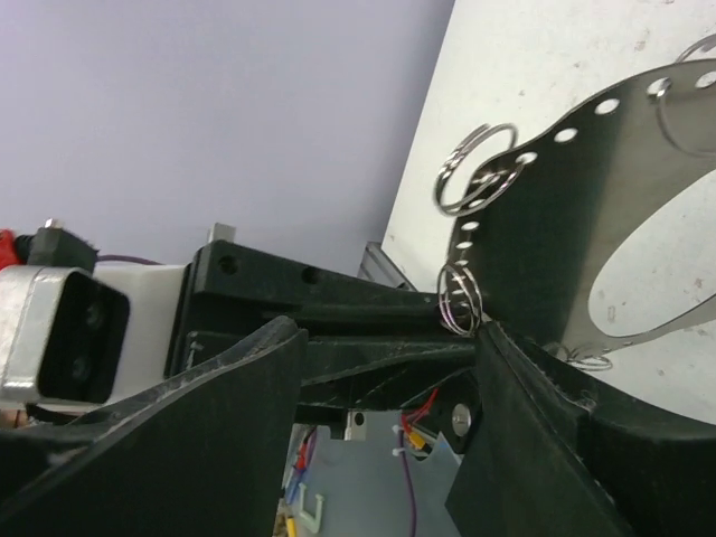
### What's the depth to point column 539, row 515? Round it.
~8 centimetres

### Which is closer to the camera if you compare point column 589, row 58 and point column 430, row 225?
point column 589, row 58

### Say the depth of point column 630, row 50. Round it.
~33 centimetres

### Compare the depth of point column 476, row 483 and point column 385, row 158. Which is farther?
point column 385, row 158

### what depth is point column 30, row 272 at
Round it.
~16 centimetres

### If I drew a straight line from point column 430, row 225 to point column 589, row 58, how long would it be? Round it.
~27 centimetres

